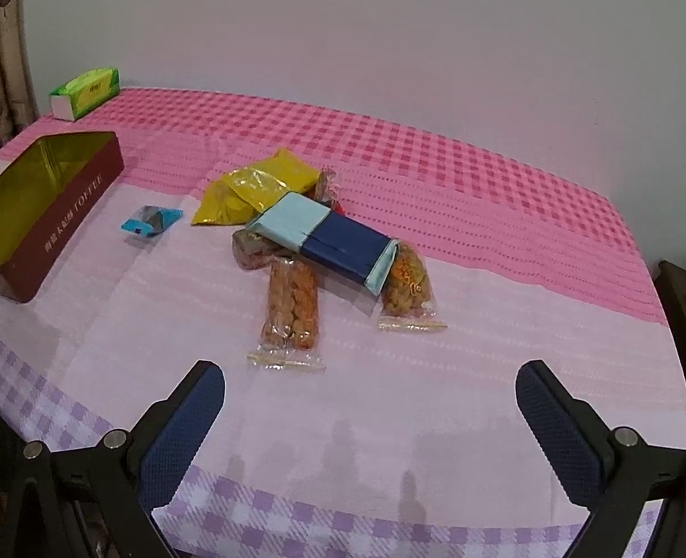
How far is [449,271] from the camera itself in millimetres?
323

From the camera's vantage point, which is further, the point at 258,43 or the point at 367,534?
the point at 258,43

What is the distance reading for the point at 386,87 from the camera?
48.5 cm

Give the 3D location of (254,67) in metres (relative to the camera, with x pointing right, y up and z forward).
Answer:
(-0.160, 0.360, 0.503)

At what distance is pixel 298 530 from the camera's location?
0.171 m

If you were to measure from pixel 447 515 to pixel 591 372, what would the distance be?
0.197 m

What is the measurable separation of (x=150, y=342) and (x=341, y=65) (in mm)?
474

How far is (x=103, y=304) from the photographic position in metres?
0.251

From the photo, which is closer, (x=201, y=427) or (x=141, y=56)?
(x=201, y=427)

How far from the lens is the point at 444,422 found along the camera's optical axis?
22.8cm

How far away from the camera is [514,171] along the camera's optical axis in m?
0.479

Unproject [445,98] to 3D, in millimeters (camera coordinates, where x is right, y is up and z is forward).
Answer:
(157, 282, 472)

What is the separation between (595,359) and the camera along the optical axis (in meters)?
0.271

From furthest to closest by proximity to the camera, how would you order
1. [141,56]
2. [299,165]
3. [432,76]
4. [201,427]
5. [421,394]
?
[141,56], [432,76], [299,165], [421,394], [201,427]

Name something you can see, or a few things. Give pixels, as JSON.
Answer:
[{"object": "tin", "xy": [62, 224]}]

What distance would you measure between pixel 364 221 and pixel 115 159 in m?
0.326

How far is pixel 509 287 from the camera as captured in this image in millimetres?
319

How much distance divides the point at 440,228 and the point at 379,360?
0.177 meters
